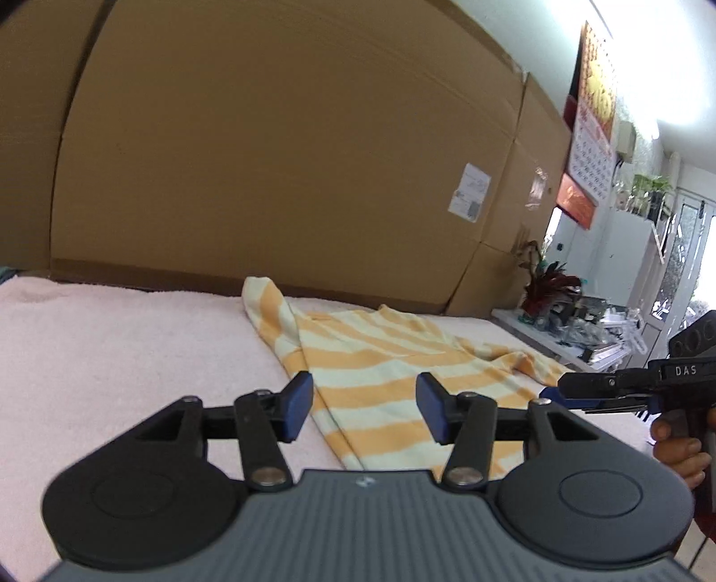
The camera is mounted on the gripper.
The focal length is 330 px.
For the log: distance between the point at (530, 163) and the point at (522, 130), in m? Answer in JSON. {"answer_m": 0.09}
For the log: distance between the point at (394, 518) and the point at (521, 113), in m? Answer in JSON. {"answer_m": 0.68}
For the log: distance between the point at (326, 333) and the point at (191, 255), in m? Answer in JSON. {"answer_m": 0.19}
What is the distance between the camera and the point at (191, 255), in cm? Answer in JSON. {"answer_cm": 36}
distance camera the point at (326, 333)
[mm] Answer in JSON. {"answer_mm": 329}
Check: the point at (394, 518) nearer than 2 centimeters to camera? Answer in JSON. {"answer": false}
